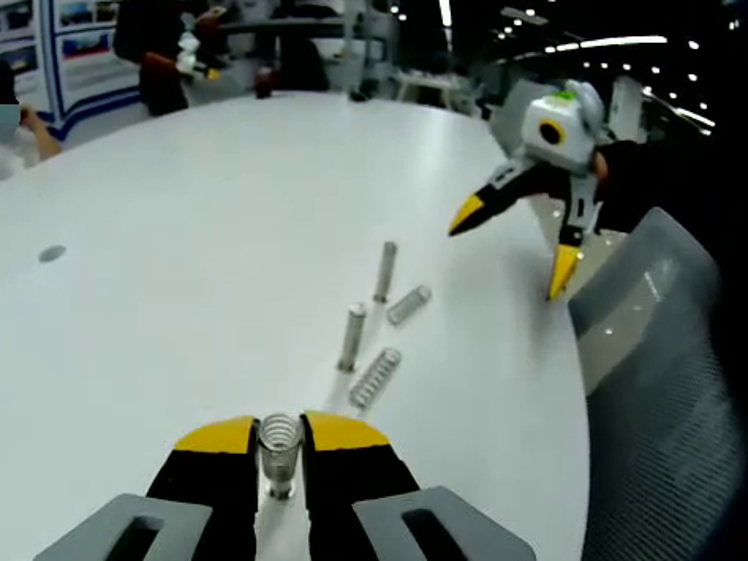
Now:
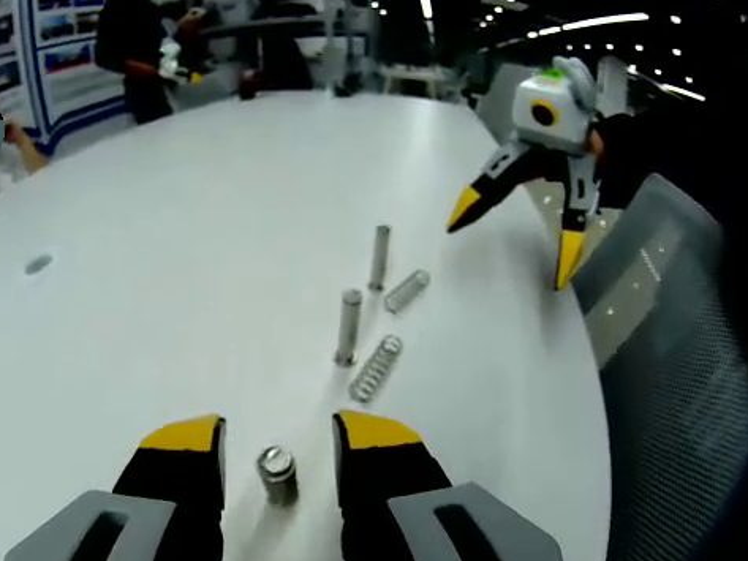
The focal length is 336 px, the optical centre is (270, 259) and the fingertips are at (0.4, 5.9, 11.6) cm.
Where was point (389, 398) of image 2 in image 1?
[383, 405]
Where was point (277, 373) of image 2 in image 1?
[283, 377]
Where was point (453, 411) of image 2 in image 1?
[442, 424]
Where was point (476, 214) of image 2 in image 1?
[478, 220]
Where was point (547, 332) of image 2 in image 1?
[538, 346]
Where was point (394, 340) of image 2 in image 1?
[394, 352]
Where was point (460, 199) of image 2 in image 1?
[464, 206]
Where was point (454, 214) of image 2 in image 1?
[457, 218]
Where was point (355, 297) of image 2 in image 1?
[360, 310]
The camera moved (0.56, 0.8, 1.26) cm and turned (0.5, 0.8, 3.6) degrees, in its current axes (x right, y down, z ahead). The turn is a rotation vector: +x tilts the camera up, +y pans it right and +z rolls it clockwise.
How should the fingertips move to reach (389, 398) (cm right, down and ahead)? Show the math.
In image 1: (383, 405)
Lens distortion: too large to triangulate
Depth ~ 19.2 cm
Right of the camera ~ 7.6 cm
Down from the camera ~ 8.9 cm
From the fingertips = (right, down, depth) - fingertips = (7.6, 8.9, 19.2) - (0.4, 5.9, 11.6) = (7.2, 3.0, 7.6) cm
Would closing now pinch that exact spot? no
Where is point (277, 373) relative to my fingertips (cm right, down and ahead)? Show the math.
In image 1: (283, 377)
Lens distortion: small
With the camera's turn undone = (283, 377) rotated by (-0.5, -0.8, -3.6) degrees = (286, 379)
Shift in x = 286 - 277 = 9 px, too small to triangulate
Depth ~ 21.7 cm
Right of the camera ~ 0.5 cm
Down from the camera ~ 7.7 cm
From the fingertips = (right, down, depth) - fingertips = (0.5, 7.7, 21.7) - (0.4, 5.9, 11.6) = (0.1, 1.8, 10.1) cm
Would closing now pinch that exact spot? no
